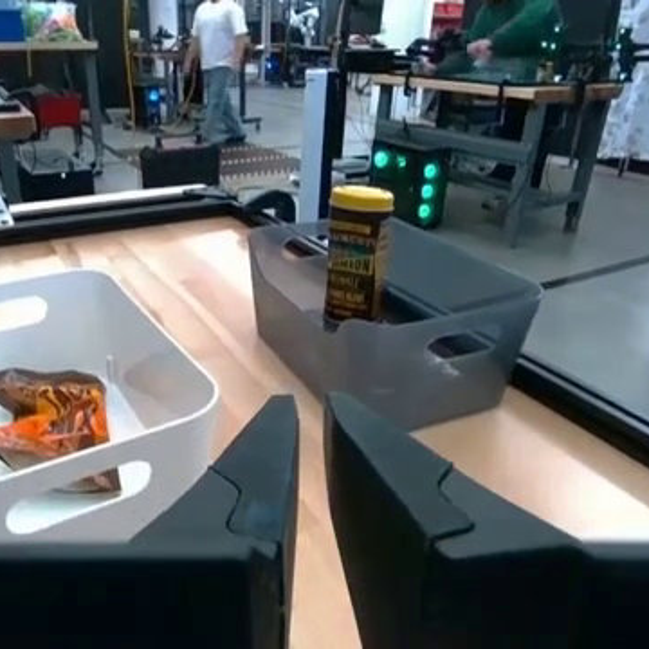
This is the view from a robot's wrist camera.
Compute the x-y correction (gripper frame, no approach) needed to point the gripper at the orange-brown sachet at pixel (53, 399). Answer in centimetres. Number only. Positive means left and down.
(+12.9, +11.1)
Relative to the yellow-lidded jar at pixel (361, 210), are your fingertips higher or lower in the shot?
lower
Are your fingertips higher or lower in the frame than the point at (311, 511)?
higher
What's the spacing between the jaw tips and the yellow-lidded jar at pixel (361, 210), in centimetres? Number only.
38.7
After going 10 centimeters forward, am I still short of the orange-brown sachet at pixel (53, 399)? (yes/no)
yes
